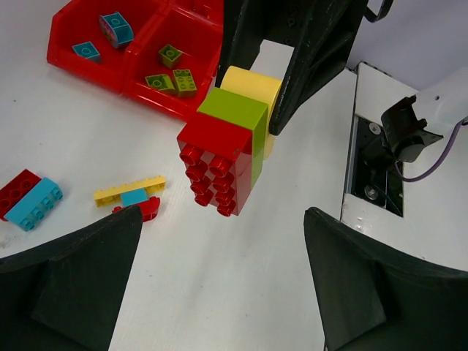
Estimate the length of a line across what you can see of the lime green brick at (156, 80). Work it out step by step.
True size ≈ 4.7 cm
Opposite edges: (145, 77), (173, 86)
Size in pixels = √((173 - 145)² + (86 - 77)²) = 29 px
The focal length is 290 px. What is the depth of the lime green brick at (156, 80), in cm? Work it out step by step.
Distance = focal length · true size / size in pixels = 290 · 4.7 / 29 = 47.0 cm
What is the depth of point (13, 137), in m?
0.396
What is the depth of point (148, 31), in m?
0.447
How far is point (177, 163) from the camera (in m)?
0.453
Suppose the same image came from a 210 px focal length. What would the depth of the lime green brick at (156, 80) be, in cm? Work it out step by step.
Distance = focal length · true size / size in pixels = 210 · 4.7 / 29 = 34.0 cm
